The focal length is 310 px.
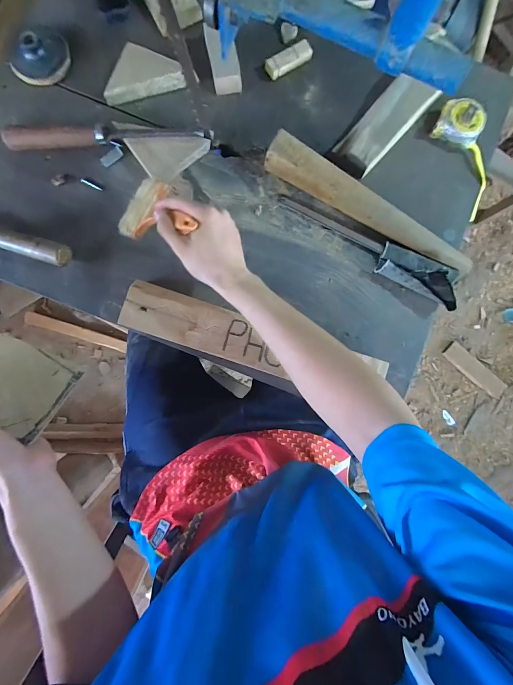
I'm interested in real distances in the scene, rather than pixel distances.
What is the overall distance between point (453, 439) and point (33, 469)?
1.460 metres

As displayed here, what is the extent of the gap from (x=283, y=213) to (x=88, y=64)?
1.281 feet

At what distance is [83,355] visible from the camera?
1.199 m

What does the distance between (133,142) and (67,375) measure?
357 millimetres

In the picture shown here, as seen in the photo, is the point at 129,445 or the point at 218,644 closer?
the point at 218,644

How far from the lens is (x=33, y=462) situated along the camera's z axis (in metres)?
0.351

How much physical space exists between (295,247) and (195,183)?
0.190 meters

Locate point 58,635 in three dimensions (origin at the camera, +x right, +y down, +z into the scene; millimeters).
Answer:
(-200, 296, 309)

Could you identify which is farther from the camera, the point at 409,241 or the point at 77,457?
the point at 77,457

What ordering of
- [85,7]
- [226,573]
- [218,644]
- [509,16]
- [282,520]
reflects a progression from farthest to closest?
[509,16]
[85,7]
[282,520]
[226,573]
[218,644]

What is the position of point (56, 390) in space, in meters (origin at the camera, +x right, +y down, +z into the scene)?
(-0.236, 0.057, 0.365)

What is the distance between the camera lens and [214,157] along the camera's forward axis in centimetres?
50.7

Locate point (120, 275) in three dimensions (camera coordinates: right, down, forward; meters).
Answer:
(-0.215, -0.106, 0.488)

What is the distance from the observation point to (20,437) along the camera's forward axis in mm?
354

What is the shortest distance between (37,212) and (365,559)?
2.018ft

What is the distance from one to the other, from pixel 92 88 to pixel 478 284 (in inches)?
59.40

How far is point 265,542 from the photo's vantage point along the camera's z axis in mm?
312

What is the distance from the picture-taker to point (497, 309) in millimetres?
1328

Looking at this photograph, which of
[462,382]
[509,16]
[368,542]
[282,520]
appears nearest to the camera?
[368,542]

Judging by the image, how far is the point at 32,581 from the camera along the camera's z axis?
31.8cm

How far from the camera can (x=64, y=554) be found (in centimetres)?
34.0

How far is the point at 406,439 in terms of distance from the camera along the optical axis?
286 mm
